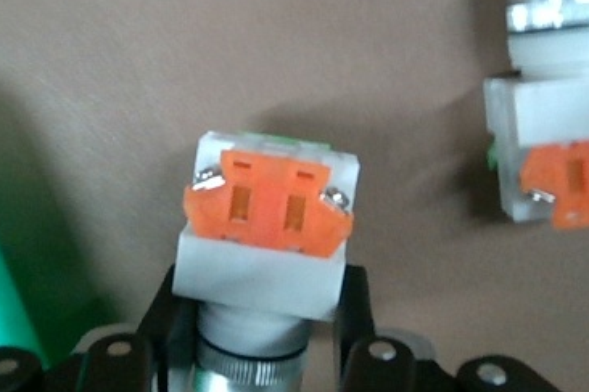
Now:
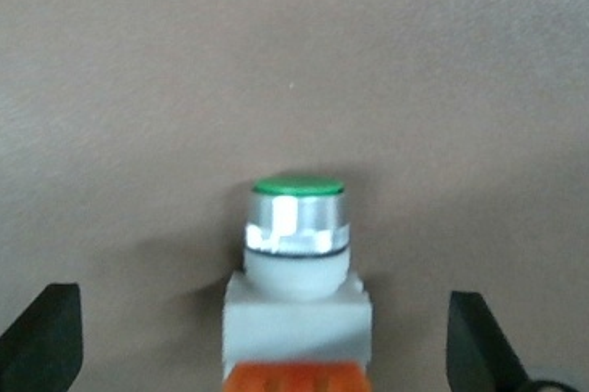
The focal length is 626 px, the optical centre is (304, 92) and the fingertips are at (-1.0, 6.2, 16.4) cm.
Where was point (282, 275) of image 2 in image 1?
[565, 48]
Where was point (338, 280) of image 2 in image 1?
out of view
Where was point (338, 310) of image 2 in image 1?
out of view
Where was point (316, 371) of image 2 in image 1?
out of view
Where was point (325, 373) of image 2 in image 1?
out of view
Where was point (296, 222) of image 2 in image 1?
out of view
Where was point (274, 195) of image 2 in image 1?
out of view
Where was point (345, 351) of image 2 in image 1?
out of view
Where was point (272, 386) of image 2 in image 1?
[576, 166]
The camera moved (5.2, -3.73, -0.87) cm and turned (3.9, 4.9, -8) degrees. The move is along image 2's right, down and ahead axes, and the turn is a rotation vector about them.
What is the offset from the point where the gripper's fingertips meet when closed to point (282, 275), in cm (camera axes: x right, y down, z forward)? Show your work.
Match in image 1: (565, 48)
Lens distortion: small
With the camera's turn undone = (565, 48) rotated by (-3.9, -4.9, 8) degrees = (505, 123)
Disparity in x = 505 - 282 = 223 px
Pixels from centre = 505 - 304 = 201 px
Depth = (focal length × move right - pixels from centre × move ahead) / disparity = (626 × 5.2 - 201 × (-0.87)) / 223 = (3255.2 - (-174.87)) / 223 = 3430.07 / 223 = 15.4 cm
Right of the camera = (x - centre x) × depth / focal length = (282 - 304) × 15.4 / 626 = -0.5 cm
Down from the camera = (y - centre y) × depth / focal length = (275 - 92) × 15.4 / 626 = 4.5 cm
From the fingertips = (right, down, depth) - fingertips = (-0.5, 4.5, 15.4) - (-1.0, 6.2, 16.4) = (0.5, -1.7, -1.0) cm
If I closed now, would that point be between the fingertips? maybe
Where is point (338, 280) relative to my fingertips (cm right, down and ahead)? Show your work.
Match in image 1: out of view, so can't triangulate
Estimated depth ≈ 15.6 cm
Right of the camera = (x - centre x) × depth / focal length = (338 - 304) × 15.6 / 626 = 0.8 cm
Down from the camera = (y - centre y) × depth / focal length = (280 - 92) × 15.6 / 626 = 4.7 cm
From the fingertips = (right, down, depth) - fingertips = (0.8, 4.7, 15.6) - (-1.0, 6.2, 16.4) = (1.8, -1.5, -0.8) cm
If I closed now, would that point be between the fingertips? maybe
